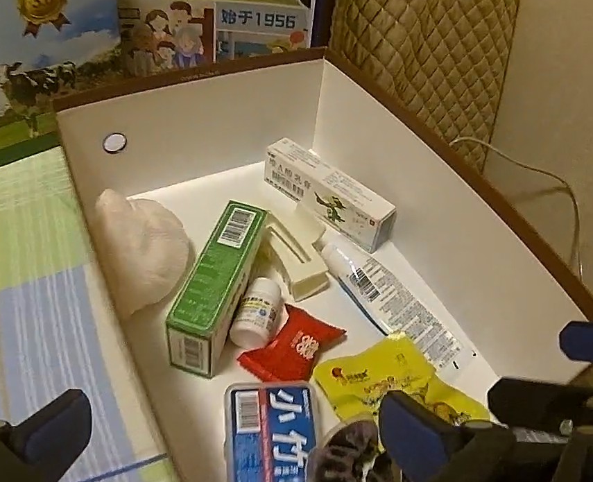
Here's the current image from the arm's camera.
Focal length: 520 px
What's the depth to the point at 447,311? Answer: About 39.9 centimetres.
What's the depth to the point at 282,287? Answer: About 39.3 centimetres.
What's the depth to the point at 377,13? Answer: About 65.3 centimetres.
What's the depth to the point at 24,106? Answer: About 43.8 centimetres.
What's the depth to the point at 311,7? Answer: About 48.7 centimetres.
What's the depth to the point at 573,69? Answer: About 75.0 centimetres.
